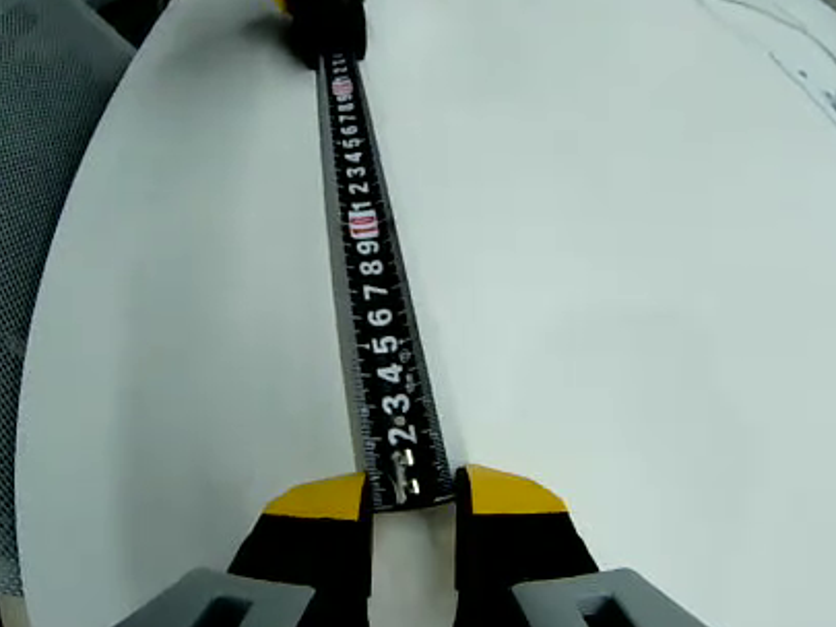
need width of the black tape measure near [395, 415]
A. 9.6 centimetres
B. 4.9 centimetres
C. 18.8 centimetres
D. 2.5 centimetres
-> D
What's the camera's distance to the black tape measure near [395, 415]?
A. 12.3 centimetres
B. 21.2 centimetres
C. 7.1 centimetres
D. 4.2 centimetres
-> A
